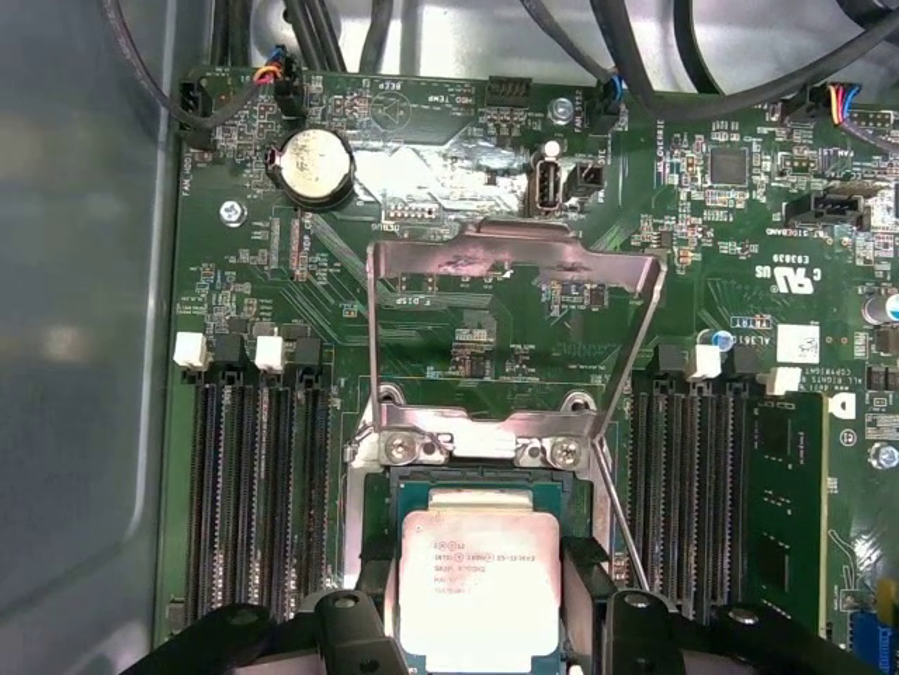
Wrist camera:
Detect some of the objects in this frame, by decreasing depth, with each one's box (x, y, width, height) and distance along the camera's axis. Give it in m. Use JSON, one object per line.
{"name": "black cable", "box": [360, 0, 33, 73], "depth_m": 0.179}
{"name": "black cable", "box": [209, 0, 20, 66], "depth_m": 0.177}
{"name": "black cable", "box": [305, 0, 42, 72], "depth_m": 0.175}
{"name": "black cable", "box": [285, 0, 41, 70], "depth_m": 0.173}
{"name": "black cable", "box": [673, 0, 49, 94], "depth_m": 0.173}
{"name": "black memory slot", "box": [677, 392, 23, 225], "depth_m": 0.161}
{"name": "black cable", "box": [590, 0, 309, 122], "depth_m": 0.161}
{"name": "black memory slot", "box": [662, 385, 22, 217], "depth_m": 0.161}
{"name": "black memory slot", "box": [694, 385, 27, 238], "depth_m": 0.160}
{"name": "green motherboard", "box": [156, 73, 743, 571], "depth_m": 0.159}
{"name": "black memory slot", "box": [296, 378, 34, 220], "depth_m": 0.158}
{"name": "black memory slot", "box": [260, 387, 35, 230], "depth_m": 0.157}
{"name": "black memory slot", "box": [222, 385, 34, 220], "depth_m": 0.156}
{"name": "black memory slot", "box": [185, 384, 36, 240], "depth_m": 0.156}
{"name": "metal CPU socket bracket", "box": [367, 219, 299, 252], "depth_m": 0.155}
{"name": "black cable", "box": [837, 120, 62, 35], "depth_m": 0.152}
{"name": "black cable", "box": [103, 0, 157, 129], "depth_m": 0.146}
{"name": "black cable", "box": [520, 0, 91, 82], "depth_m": 0.131}

